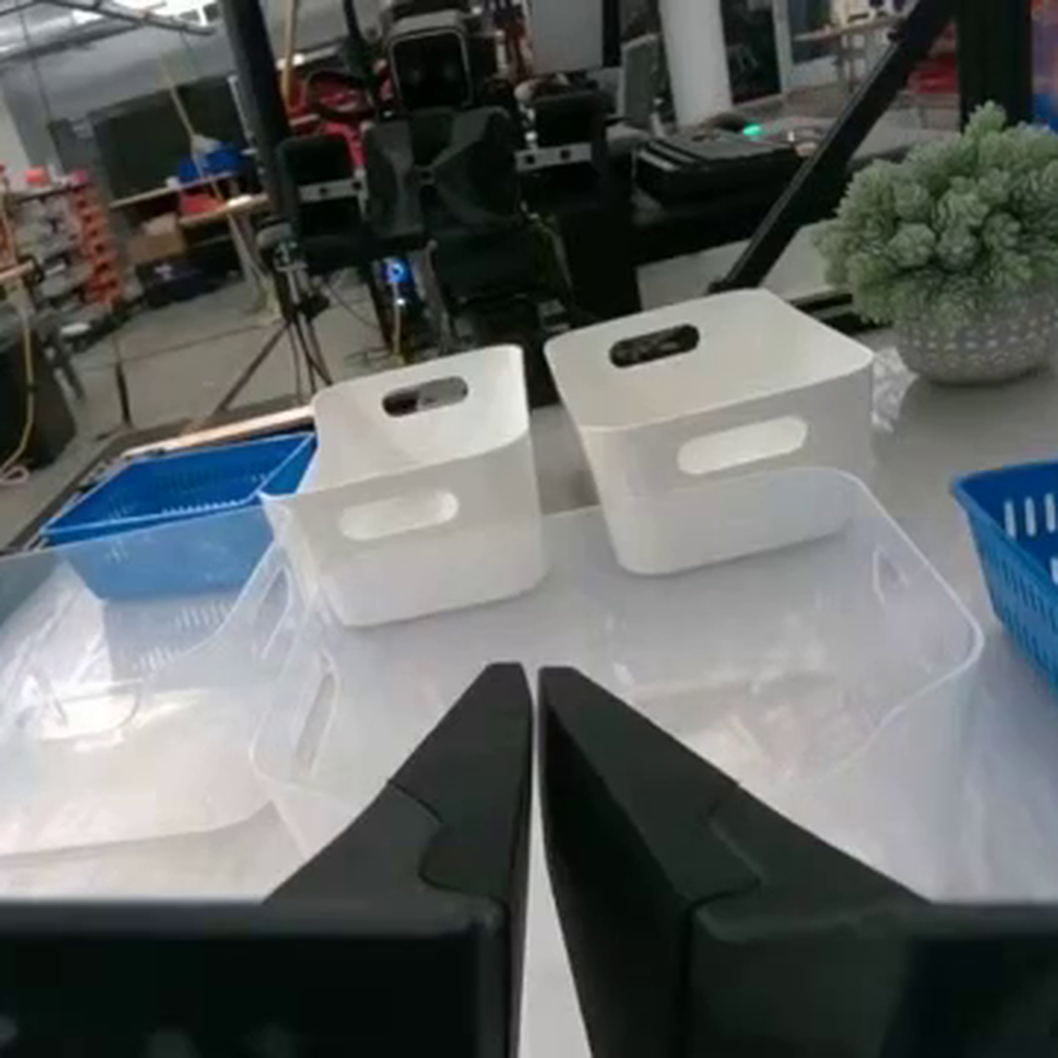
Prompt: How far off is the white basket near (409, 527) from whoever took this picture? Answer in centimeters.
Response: 50 centimeters, roughly.

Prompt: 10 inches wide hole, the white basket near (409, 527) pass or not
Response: yep

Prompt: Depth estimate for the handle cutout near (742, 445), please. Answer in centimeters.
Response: It's about 45 centimeters away.

